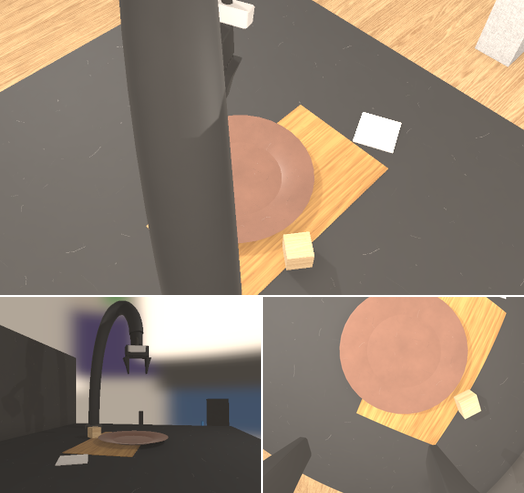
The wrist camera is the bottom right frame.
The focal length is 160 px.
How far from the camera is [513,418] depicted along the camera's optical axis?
365 mm

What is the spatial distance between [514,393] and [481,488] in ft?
1.170

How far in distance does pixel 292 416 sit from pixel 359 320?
1.008 feet

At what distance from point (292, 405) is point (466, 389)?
437mm

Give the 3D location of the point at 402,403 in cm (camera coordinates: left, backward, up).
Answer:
(-2.0, -34.5, -1.9)

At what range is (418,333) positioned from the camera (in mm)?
306

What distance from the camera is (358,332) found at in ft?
0.990

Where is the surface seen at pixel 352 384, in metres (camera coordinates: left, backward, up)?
(0.086, -0.331, 0.021)

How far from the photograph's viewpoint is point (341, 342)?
0.996 ft

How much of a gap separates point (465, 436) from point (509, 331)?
11.31 inches

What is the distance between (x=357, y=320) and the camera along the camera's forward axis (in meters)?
0.292

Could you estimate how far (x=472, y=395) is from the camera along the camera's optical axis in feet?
1.019

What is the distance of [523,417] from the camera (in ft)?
1.191

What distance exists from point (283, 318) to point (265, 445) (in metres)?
0.425

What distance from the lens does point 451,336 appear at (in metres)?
0.298

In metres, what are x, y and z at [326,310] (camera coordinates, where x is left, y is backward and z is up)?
(0.145, -0.298, 0.185)

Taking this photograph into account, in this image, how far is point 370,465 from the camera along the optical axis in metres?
0.419

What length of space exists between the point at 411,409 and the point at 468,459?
245mm
